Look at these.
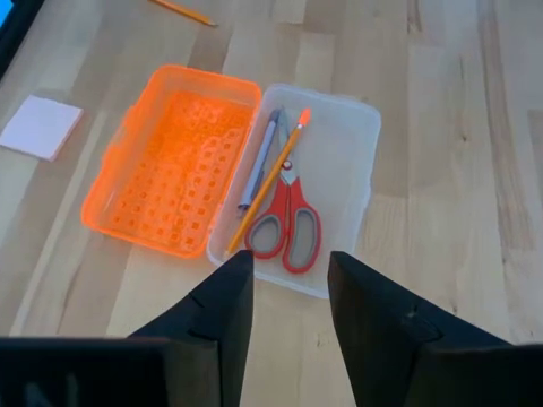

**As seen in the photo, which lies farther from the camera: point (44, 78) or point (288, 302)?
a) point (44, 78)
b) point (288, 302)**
a) point (44, 78)

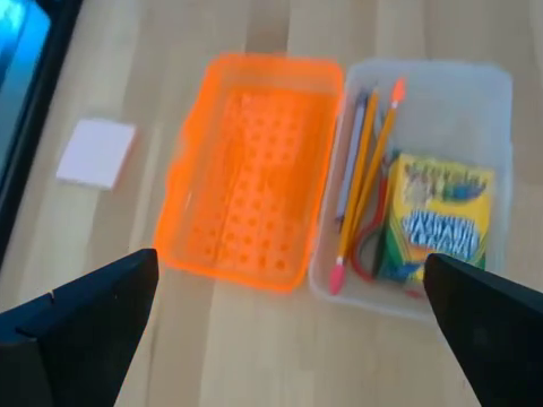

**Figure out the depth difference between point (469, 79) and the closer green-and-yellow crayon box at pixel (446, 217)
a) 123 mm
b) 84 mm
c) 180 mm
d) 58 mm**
d) 58 mm

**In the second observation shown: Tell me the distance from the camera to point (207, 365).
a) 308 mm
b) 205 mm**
a) 308 mm

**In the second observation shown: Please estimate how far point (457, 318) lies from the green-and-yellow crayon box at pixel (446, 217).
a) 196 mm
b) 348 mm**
a) 196 mm

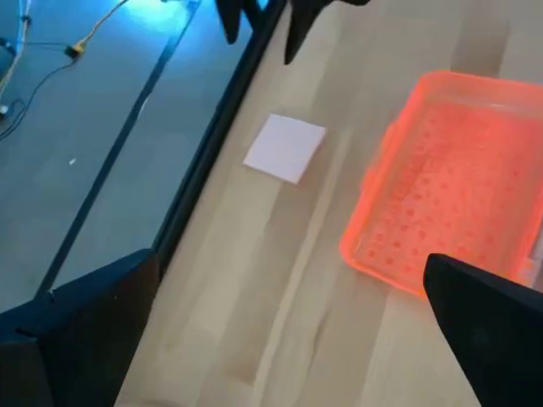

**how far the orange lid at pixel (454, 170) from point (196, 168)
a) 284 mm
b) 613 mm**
a) 284 mm

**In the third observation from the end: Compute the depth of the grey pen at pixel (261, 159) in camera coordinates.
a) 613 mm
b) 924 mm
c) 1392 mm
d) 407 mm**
d) 407 mm

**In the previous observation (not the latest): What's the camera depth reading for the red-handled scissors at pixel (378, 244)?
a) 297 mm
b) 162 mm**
a) 297 mm

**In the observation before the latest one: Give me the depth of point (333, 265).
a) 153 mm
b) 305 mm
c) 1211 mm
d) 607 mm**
b) 305 mm

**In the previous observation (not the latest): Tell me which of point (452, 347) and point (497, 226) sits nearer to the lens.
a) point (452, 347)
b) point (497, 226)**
a) point (452, 347)

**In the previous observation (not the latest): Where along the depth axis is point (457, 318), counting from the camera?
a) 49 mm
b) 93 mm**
b) 93 mm

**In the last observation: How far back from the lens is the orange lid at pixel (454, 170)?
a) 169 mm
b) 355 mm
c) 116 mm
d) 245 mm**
b) 355 mm

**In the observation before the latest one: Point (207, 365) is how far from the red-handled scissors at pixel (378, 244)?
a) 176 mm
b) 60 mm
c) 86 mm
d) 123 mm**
a) 176 mm

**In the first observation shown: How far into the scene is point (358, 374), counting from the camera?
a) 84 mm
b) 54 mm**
a) 84 mm

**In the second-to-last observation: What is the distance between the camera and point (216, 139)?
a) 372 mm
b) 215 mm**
a) 372 mm

